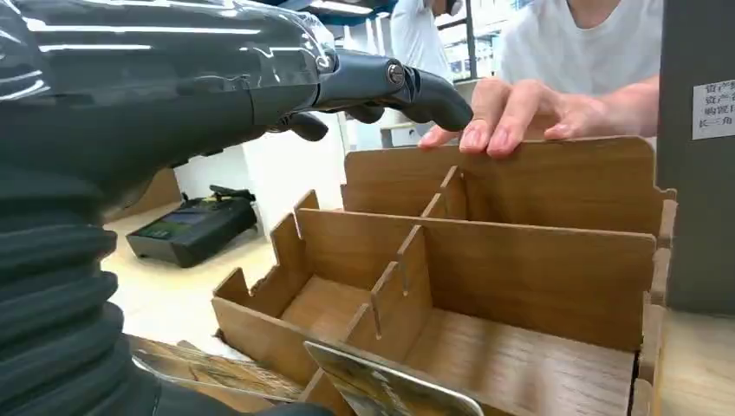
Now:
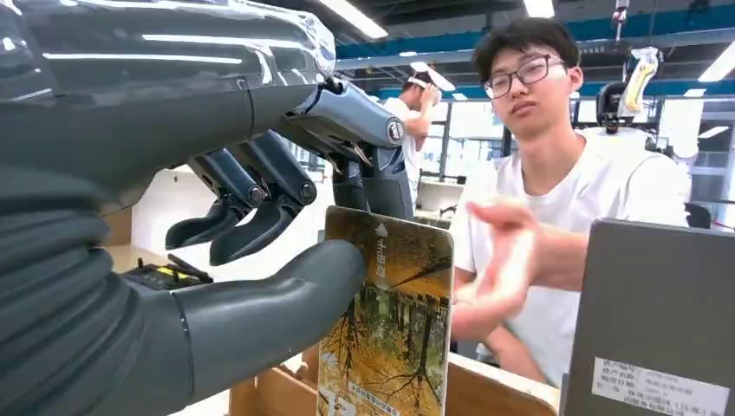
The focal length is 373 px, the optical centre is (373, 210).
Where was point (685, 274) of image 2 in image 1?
out of view
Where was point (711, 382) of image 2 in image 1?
out of view
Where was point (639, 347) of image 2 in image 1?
out of view
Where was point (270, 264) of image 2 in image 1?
[306, 166]
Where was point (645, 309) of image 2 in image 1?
out of view
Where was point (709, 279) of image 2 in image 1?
out of view
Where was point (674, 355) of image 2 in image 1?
out of view
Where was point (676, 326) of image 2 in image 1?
out of view
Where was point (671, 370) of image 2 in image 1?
out of view
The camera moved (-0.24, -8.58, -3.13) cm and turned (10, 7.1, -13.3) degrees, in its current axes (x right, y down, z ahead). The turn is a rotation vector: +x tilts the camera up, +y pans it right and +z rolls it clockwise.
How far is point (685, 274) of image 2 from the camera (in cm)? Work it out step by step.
Same point in image 1: out of view, so can't triangulate
Depth ≈ 20.3 cm
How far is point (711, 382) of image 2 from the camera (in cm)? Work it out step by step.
Same point in image 1: out of view, so can't triangulate
Depth ≈ 20.7 cm
